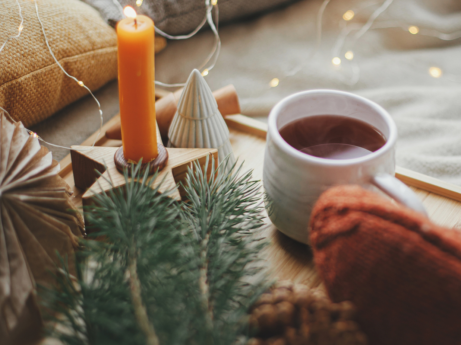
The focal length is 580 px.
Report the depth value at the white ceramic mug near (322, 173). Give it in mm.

~381 mm.

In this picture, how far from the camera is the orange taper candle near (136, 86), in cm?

~38 cm.

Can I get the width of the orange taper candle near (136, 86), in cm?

~2 cm.

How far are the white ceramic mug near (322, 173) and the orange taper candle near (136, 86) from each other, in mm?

~135 mm.

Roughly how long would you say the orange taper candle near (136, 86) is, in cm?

~10 cm.

